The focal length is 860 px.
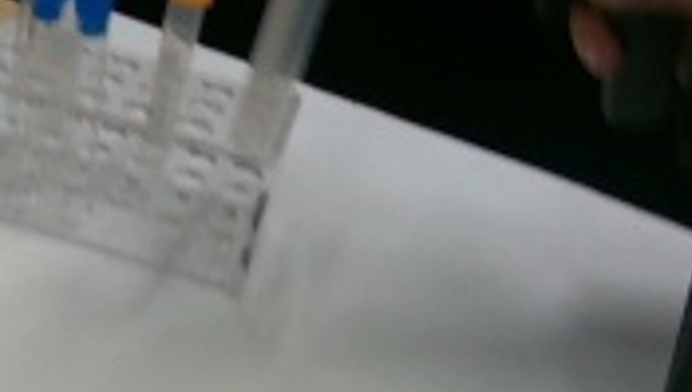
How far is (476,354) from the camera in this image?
16.11 inches

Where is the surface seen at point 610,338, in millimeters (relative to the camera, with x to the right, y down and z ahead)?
(127, 71, 459)

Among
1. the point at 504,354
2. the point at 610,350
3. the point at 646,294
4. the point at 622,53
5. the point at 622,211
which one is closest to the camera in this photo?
the point at 622,53

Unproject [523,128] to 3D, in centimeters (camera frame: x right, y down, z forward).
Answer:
(19.9, -7.7, 107.5)

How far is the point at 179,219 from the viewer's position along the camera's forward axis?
379 millimetres

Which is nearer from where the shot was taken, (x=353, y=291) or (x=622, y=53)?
(x=622, y=53)

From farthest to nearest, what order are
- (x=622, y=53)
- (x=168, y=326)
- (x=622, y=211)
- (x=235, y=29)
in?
(x=235, y=29)
(x=622, y=211)
(x=168, y=326)
(x=622, y=53)

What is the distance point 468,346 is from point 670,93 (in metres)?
0.143

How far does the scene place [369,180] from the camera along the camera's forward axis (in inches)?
21.31

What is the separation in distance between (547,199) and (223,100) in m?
0.266

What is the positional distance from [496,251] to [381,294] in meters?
0.102

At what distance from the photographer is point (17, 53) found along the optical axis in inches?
14.96

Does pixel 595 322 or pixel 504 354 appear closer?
pixel 504 354

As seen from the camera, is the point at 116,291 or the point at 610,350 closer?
the point at 116,291

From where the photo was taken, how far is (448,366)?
0.394 metres

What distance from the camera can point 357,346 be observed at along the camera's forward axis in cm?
38.6

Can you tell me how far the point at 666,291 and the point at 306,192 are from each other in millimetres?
207

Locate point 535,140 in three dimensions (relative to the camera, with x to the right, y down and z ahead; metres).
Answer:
(0.212, -0.063, 1.070)

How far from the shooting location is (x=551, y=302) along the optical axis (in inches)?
18.63

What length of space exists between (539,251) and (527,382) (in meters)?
0.134

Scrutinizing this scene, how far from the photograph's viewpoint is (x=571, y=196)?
2.000 ft

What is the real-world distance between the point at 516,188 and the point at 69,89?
327 millimetres

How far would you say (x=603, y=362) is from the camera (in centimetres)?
43.6
